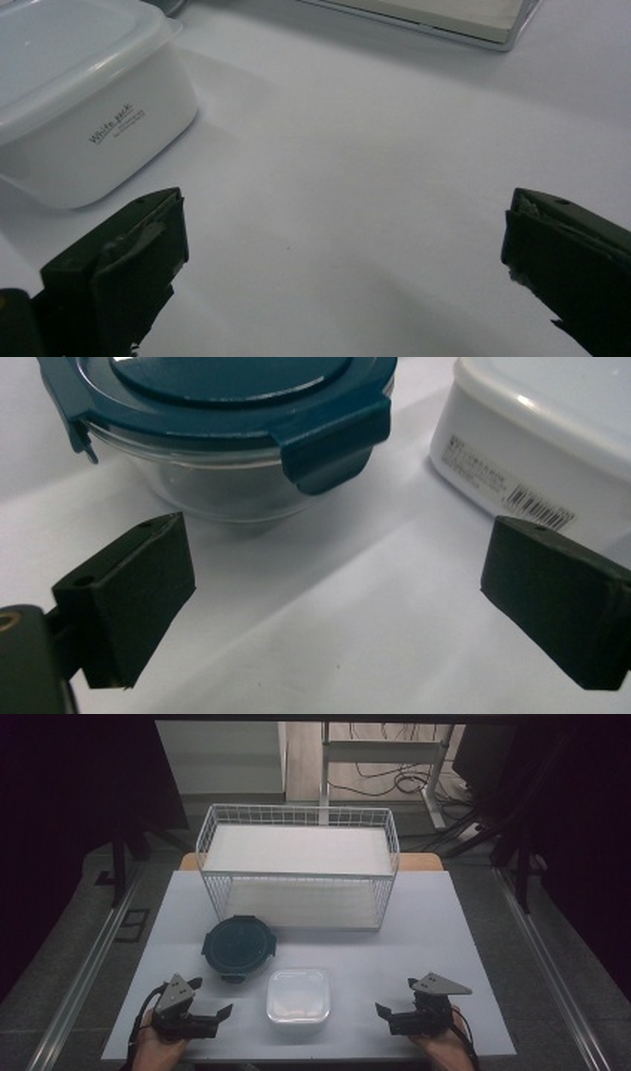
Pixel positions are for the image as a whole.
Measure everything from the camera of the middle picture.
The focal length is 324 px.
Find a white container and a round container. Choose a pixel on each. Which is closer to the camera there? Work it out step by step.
White container: at (551, 424), depth: about 13.4 cm
Round container: at (224, 424), depth: about 10.9 cm
Comparison: 10.9 < 13.4
Closer: round container
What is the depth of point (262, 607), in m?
0.14
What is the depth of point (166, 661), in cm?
12.8
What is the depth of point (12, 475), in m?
0.18
